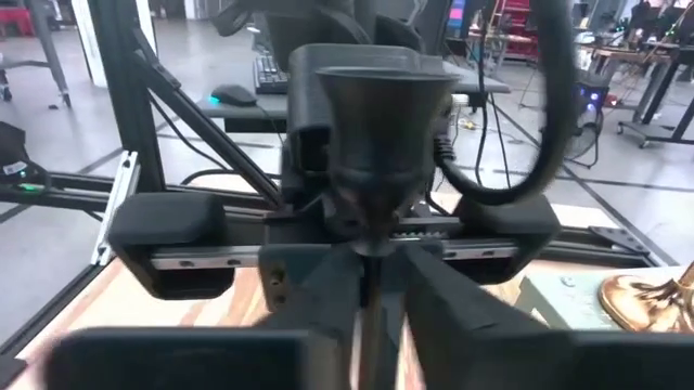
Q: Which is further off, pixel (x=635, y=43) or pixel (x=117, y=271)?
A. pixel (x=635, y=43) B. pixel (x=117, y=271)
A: A. pixel (x=635, y=43)
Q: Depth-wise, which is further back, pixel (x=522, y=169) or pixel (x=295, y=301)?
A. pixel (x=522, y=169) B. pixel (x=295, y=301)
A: A. pixel (x=522, y=169)
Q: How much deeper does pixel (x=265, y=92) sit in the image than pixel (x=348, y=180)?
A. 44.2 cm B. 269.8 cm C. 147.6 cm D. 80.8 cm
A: D. 80.8 cm
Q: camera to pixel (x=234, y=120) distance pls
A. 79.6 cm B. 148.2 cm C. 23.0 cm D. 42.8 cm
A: A. 79.6 cm
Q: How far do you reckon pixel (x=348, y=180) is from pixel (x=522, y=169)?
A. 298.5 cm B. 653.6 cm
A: A. 298.5 cm
